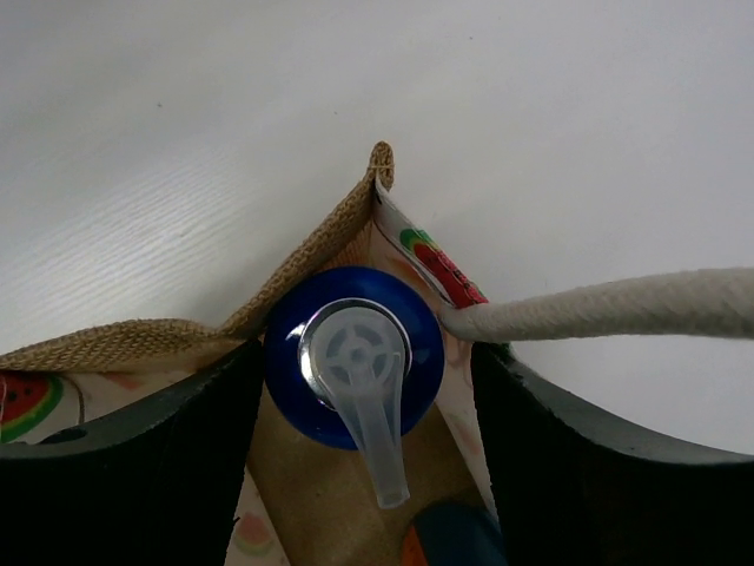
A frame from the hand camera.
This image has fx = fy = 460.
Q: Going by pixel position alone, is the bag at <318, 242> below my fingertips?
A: No.
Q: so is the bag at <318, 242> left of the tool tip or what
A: Yes.
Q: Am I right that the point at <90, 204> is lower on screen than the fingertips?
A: No.
